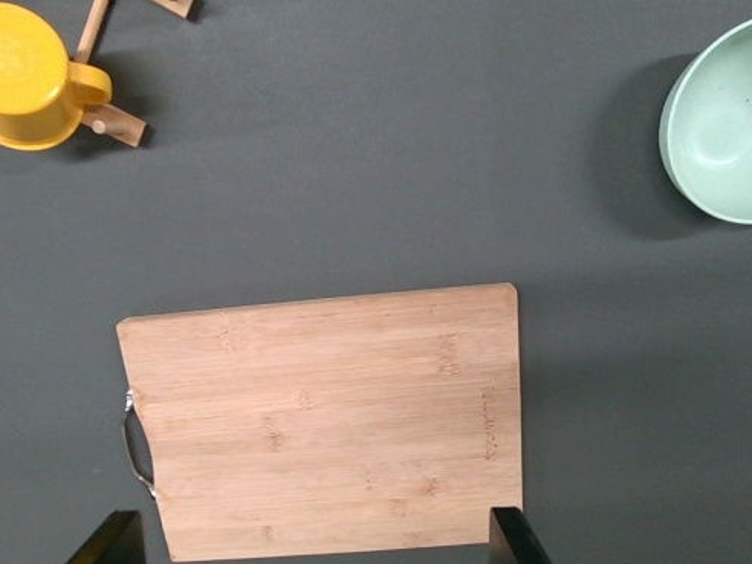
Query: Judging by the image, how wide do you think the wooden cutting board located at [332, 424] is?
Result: 32.4 centimeters.
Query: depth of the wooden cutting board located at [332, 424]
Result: 51.2 centimeters.
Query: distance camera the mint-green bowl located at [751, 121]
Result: 43.8 centimeters.
